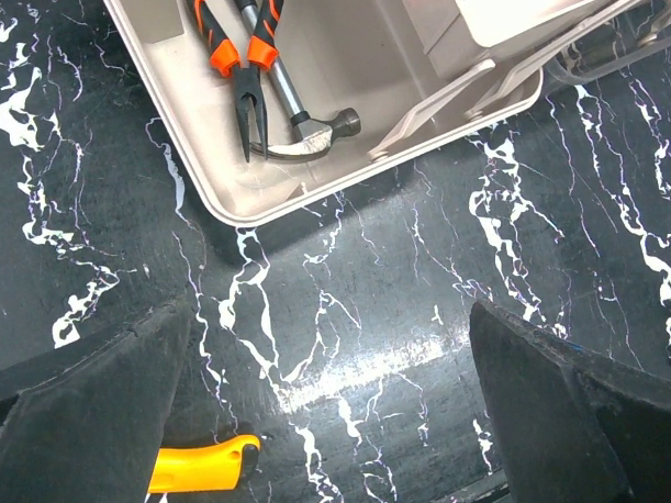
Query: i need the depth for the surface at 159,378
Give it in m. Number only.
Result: 0.126
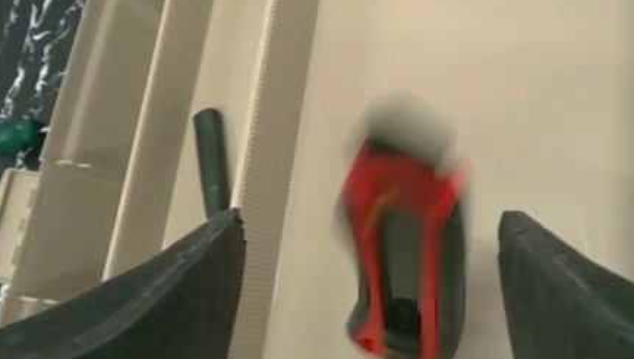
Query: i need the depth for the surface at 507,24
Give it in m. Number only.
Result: 0.274
